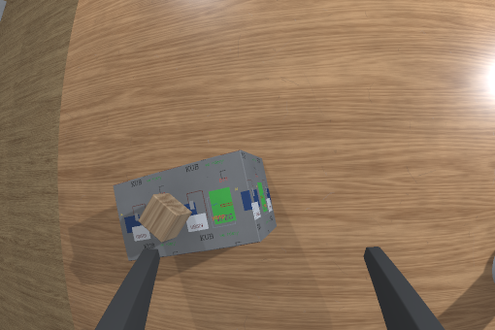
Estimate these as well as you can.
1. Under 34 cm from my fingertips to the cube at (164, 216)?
Yes
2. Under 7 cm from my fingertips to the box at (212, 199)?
No
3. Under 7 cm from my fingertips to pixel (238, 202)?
No
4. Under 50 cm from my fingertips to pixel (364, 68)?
Yes
